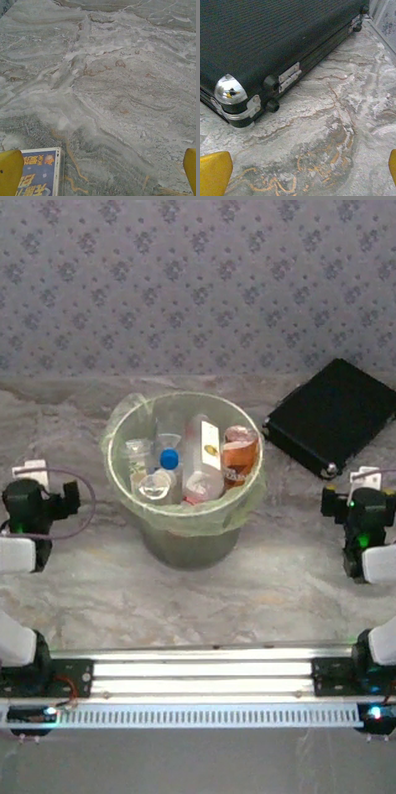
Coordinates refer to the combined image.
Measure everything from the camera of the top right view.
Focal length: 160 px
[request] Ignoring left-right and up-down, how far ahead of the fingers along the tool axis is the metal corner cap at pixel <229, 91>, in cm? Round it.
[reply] Around 3 cm forward.
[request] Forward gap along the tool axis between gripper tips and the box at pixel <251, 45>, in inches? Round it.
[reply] Roughly 3 in.
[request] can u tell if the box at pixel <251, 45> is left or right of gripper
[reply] Left, as far as I can tell.
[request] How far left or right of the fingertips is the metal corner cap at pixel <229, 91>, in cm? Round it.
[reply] About 6 cm left.
